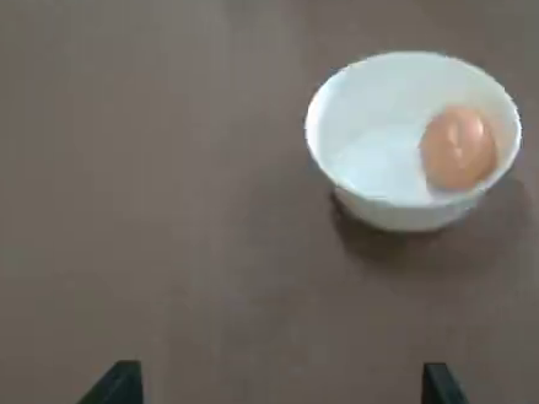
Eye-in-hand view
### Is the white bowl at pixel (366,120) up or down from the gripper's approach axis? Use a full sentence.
In the gripper's own frame, the vertical direction toward the white bowl at pixel (366,120) is up.

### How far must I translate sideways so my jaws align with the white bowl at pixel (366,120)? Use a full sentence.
To be in line with the white bowl at pixel (366,120), the fingertips should slide 4.0 cm to the right.

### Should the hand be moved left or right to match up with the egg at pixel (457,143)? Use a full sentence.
To bring the tool in line with the egg at pixel (457,143), nudge it right.

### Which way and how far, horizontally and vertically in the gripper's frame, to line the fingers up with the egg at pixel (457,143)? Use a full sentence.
The in-plane displacement from the gripper axis to the egg at pixel (457,143) amounts to 9.0 cm to the right and 7.6 cm up.

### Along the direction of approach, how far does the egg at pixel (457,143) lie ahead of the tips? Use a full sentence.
Counting only the direction the gripper points, the egg at pixel (457,143) is ahead of the jaw tips by 12.8 cm.

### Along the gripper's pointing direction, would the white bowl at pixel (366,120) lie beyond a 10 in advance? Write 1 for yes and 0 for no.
0

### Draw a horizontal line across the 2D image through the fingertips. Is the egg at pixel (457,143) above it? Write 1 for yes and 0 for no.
1.

